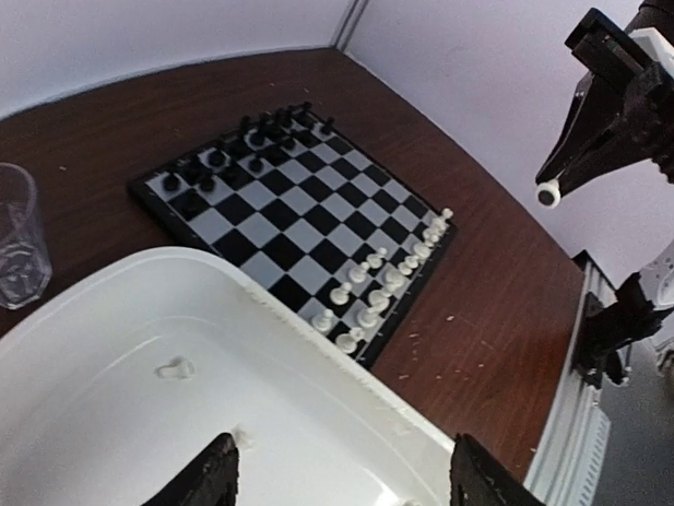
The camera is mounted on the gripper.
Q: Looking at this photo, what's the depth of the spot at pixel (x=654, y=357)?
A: 559 millimetres
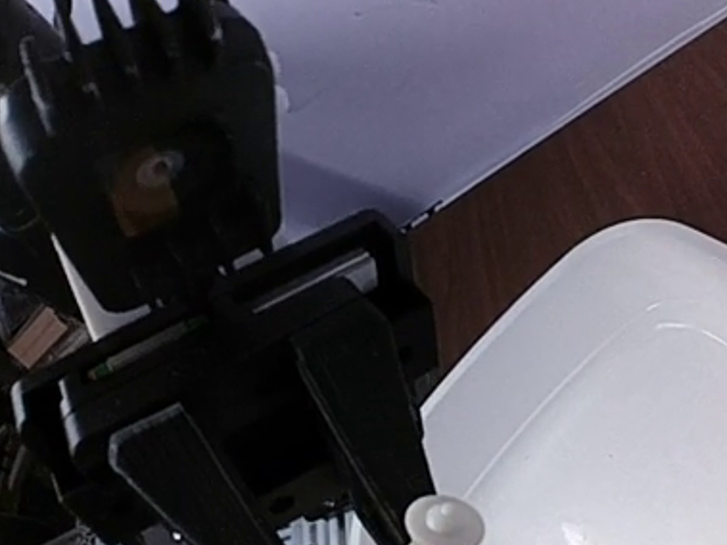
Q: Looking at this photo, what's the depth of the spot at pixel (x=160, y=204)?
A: 101 millimetres
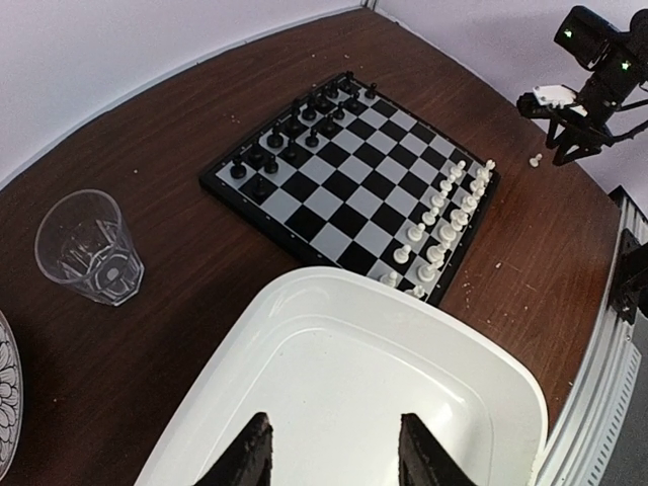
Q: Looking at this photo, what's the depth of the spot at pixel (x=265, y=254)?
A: 336 millimetres
